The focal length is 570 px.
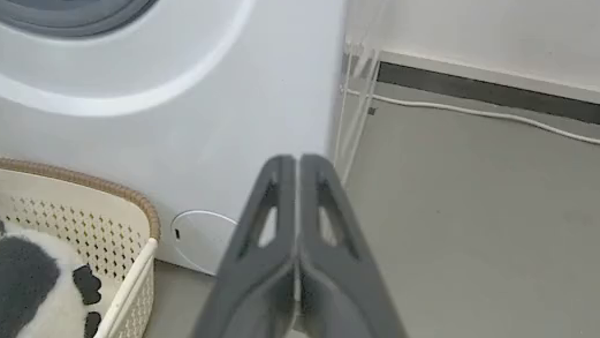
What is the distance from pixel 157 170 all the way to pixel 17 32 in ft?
0.633

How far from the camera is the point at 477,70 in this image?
972mm

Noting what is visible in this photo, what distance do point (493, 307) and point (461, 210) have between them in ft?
0.530

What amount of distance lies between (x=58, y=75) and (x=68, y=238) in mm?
211

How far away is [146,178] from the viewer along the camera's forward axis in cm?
59.2

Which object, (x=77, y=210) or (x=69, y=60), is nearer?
(x=69, y=60)

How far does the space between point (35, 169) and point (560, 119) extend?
836 mm

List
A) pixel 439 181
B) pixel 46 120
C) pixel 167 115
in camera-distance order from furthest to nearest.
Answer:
1. pixel 439 181
2. pixel 46 120
3. pixel 167 115

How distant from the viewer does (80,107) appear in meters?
0.562

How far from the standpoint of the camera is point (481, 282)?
0.742 m

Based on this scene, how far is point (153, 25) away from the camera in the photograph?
1.610ft

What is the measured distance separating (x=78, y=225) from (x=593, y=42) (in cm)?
81.0

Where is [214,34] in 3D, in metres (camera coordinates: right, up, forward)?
(-0.073, 0.115, 0.473)

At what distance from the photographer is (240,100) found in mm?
491

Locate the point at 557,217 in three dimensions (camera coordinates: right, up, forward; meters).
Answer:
(0.374, -0.070, 0.835)

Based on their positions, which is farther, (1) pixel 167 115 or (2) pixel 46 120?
(2) pixel 46 120

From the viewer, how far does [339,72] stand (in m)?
0.448

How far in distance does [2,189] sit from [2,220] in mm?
49

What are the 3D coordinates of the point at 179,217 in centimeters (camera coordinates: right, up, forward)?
(-13.4, -5.3, 62.1)

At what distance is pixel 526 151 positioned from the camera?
942 mm

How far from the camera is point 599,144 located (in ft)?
3.154

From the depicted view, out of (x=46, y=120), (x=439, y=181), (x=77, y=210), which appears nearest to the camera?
(x=46, y=120)

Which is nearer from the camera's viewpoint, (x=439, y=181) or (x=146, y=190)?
(x=146, y=190)
